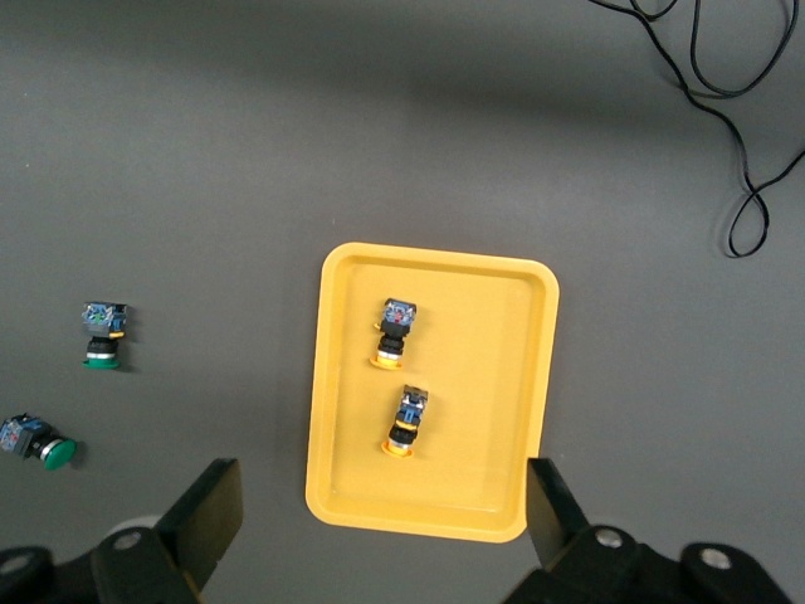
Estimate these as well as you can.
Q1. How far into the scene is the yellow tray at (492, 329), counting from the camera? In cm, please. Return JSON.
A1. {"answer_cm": 57.6}

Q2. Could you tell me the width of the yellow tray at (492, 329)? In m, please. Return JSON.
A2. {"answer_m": 0.270}

